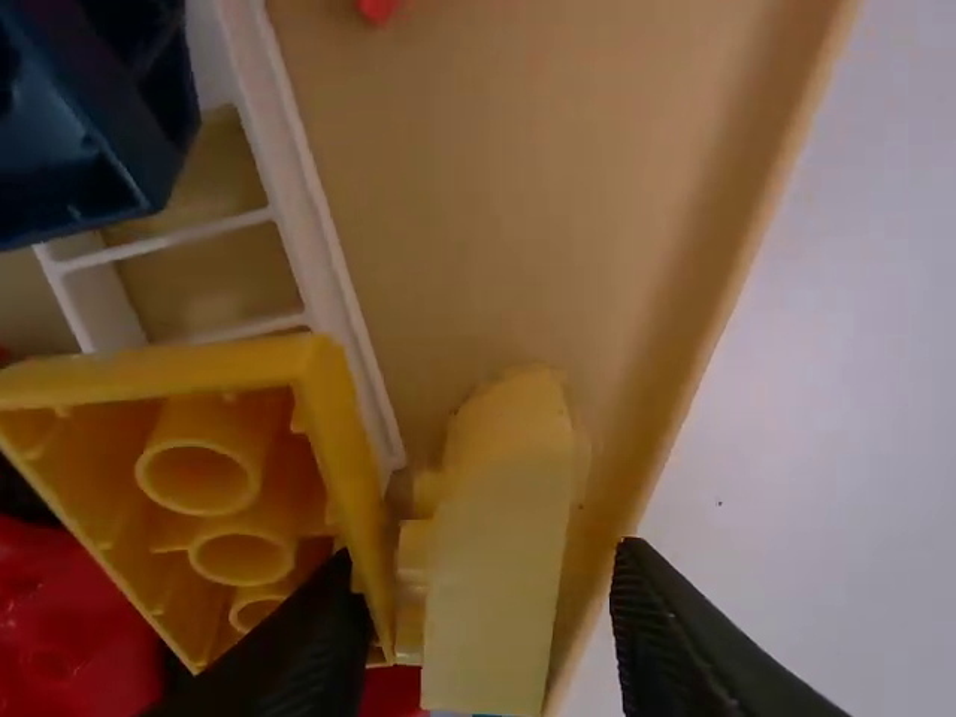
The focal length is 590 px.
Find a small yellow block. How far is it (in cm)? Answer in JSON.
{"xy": [501, 598], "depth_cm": 8.4}
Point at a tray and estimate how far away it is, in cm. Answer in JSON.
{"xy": [568, 151], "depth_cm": 9.4}
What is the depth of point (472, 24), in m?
0.089
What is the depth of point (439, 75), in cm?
9.1
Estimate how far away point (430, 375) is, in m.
0.107
